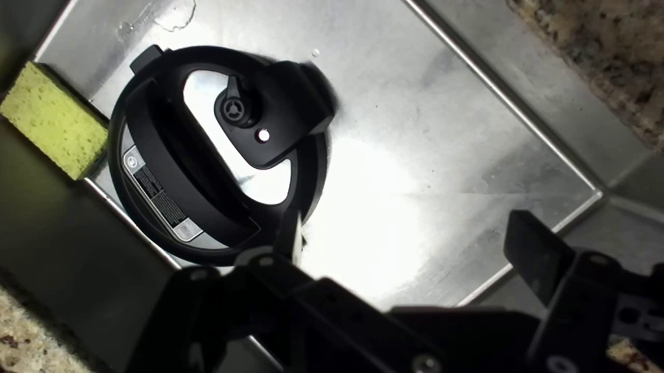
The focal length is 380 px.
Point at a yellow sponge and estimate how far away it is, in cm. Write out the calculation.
Pixel: (57, 121)
Edges: (15, 80), (100, 159)
Span in pixels = √((100 − 15)² + (159 − 80)²) = 116 px
True span ≈ 12.2 cm
Distance = focal length × true span ÷ span in pixels = 380 × 12.2 ÷ 116 = 40.0 cm
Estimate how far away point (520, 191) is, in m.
0.367
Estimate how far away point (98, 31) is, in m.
0.409
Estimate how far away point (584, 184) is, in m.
0.356
